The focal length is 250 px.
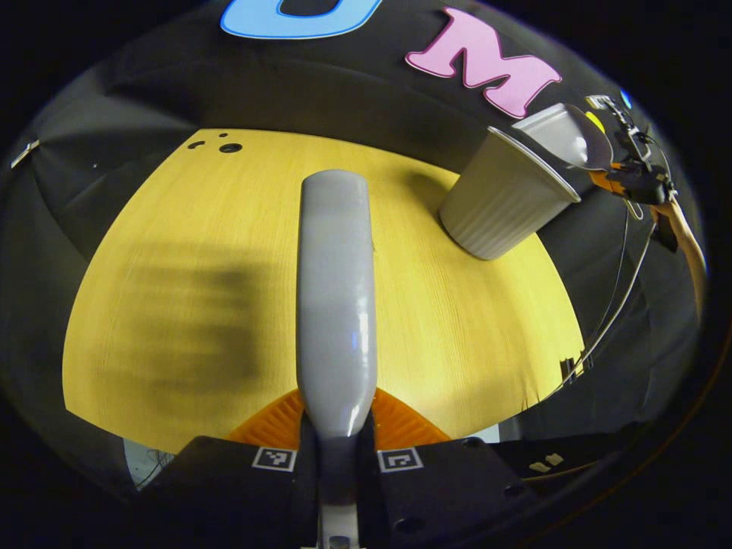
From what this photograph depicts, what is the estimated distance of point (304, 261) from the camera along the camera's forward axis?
0.12m

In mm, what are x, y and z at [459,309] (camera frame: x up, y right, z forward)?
(-63, 151, 368)

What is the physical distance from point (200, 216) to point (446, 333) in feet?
1.38

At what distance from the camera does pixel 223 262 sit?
0.908 ft

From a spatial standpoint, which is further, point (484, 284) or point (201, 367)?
point (484, 284)

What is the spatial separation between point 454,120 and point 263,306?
69.7cm

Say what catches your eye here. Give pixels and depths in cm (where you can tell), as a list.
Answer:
- dustpan [565,137]
- desktop [195,229]: 28.9 cm
- bin [504,202]: 34.4 cm

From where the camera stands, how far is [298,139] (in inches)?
21.40

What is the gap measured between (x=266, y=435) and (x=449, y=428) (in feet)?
0.89

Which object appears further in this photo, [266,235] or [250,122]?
[250,122]

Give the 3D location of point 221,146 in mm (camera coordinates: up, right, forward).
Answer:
(360, -337, 436)

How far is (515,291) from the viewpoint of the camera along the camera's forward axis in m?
0.46

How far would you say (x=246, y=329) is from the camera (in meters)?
0.24

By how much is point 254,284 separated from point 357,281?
0.686 feet

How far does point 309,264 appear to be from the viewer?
114 mm

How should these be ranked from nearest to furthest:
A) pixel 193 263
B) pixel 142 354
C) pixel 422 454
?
1. pixel 422 454
2. pixel 142 354
3. pixel 193 263

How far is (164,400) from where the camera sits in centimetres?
15.5

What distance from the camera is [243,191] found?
0.36 metres
